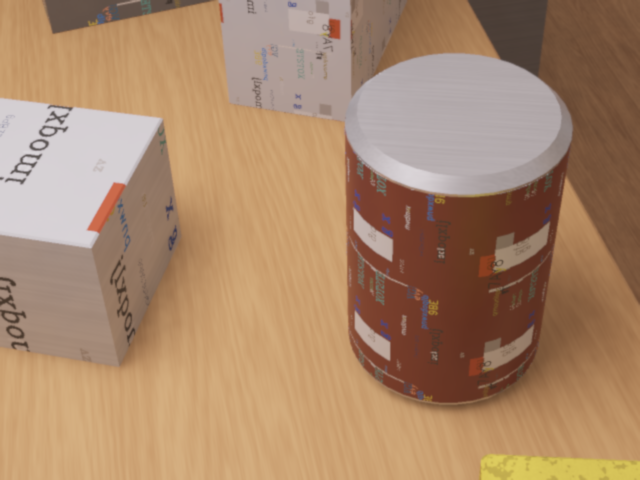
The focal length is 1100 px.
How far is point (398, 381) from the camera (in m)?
0.40
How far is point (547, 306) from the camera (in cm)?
44.5
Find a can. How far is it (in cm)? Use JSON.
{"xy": [451, 223], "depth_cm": 34.3}
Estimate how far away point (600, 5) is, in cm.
233.5
